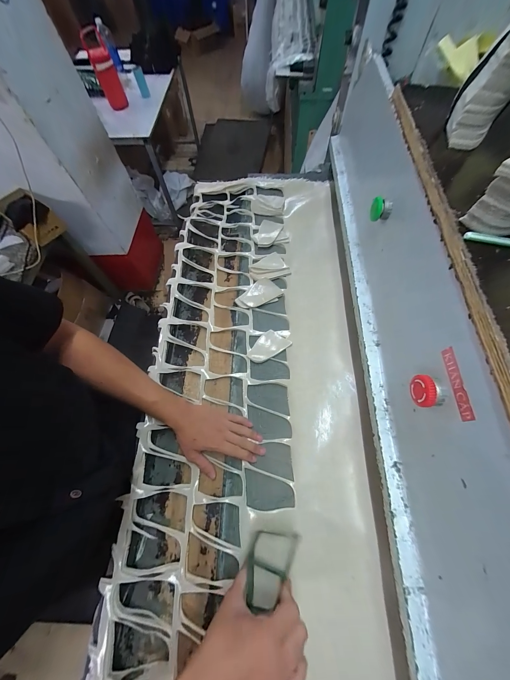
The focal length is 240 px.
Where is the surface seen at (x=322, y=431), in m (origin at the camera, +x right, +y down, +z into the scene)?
(0.135, 0.183, 0.473)

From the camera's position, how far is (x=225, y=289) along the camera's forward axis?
63.0 cm

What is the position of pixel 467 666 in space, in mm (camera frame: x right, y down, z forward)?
(233, 357, 258)

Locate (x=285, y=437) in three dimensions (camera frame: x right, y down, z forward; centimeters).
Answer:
(6.1, 19.5, 47.0)

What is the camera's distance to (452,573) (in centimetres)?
29.1

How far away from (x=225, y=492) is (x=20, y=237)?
1.57 meters

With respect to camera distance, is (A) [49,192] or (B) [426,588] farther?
(A) [49,192]

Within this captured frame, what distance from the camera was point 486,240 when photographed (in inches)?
9.96

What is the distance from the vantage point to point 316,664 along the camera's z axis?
34.0 centimetres

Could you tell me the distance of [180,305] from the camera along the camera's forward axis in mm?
608

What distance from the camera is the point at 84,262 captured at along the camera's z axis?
5.213ft

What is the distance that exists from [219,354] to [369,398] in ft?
1.08

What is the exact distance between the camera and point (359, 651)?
1.122ft

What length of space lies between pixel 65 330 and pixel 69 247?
4.913 feet

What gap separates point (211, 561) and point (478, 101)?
77.3cm

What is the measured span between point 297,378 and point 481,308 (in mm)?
337

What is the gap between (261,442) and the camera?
0.47m

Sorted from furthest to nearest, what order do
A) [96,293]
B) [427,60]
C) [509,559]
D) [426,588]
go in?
1. [96,293]
2. [427,60]
3. [426,588]
4. [509,559]

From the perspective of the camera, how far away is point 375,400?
0.40 meters

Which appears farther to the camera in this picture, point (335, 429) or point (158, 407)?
point (335, 429)

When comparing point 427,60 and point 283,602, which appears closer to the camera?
point 283,602

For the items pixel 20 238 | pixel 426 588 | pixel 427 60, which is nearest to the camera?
pixel 426 588

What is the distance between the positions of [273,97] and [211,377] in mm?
1800
